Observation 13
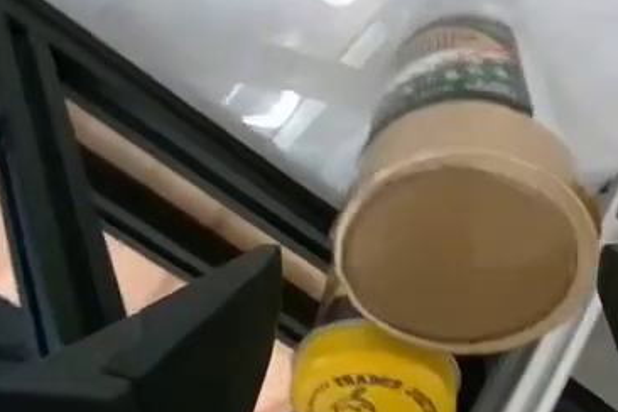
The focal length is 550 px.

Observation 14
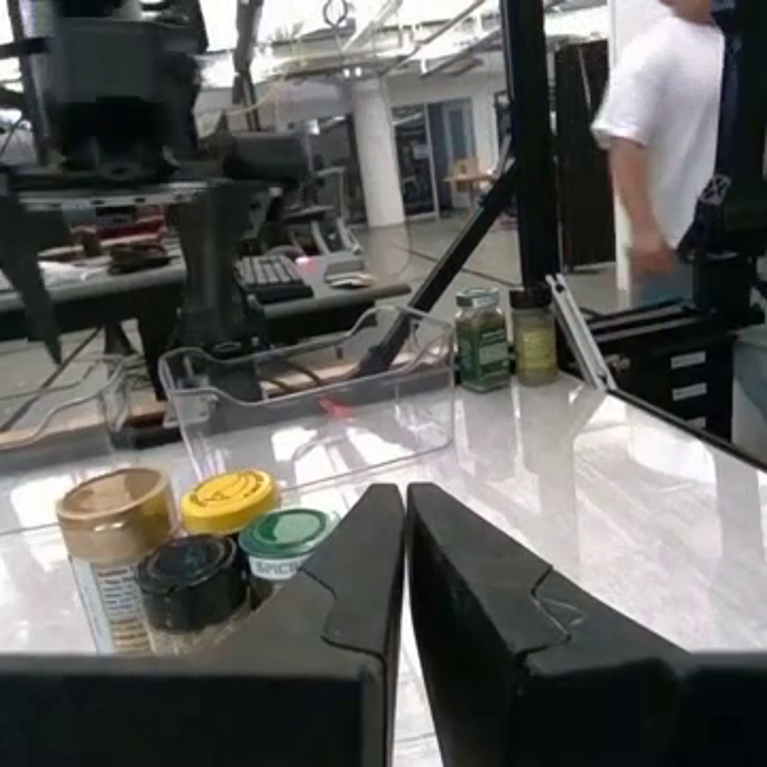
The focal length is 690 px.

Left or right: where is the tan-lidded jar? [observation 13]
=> right
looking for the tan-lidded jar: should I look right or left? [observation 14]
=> left
